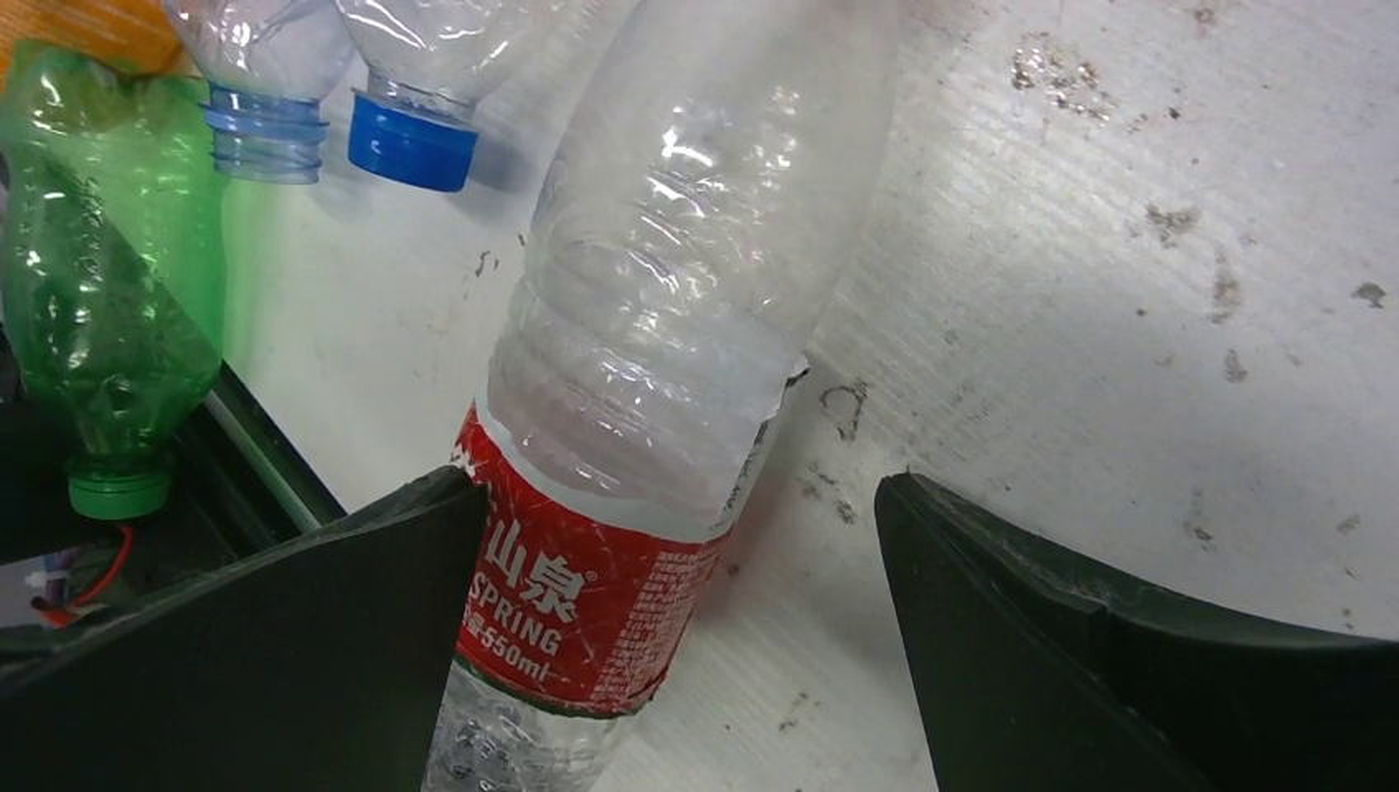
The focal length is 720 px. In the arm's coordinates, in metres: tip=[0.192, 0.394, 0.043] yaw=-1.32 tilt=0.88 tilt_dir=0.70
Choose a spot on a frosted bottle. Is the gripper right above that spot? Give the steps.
Frosted bottle: pixel (721, 149)
Going straight down, the gripper lands at: (679, 482)
Gap right in the picture ≈ 0.013 m
Gap up in the picture ≈ 0.065 m
Picture right, in the arm's axes = (cos(yaw), sin(yaw)) = (cos(-1.32), sin(-1.32)) = (0.248, -0.969)
Picture up, in the arm's axes = (-sin(yaw), cos(yaw)) = (0.969, 0.248)
Move = gap right · picture right + gap up · picture up = 0.013 · (0.248, -0.969) + 0.065 · (0.969, 0.248) = (0.066, 0.004) m
Goal = tip + move = (0.192, 0.394) + (0.066, 0.004) = (0.258, 0.398) m
Length of the move = √(0.066² + 0.004²) = 0.066 m
Lined up (within 0.02 m)? 0.066 ≥ 0.02, so no
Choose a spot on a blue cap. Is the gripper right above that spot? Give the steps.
Blue cap: pixel (409, 149)
Going straight down, the gripper lands at: (679, 482)
Gap right in the picture ≈ -0.075 m
Gap up in the picture ≈ 0.076 m
Picture right, in the arm's axes = (cos(yaw), sin(yaw)) = (cos(-1.32), sin(-1.32)) = (0.248, -0.969)
Picture up, in the arm's axes = (-sin(yaw), cos(yaw)) = (0.969, 0.248)
Move = gap right · picture right + gap up · picture up = -0.075 · (0.248, -0.969) + 0.076 · (0.969, 0.248) = (0.055, 0.092) m
Goal = tip + move = (0.192, 0.394) + (0.055, 0.092) = (0.247, 0.486) m
Length of the move = √(0.055² + 0.092²) = 0.107 m
Lined up (within 0.02 m)? 0.107 ≥ 0.02, so no
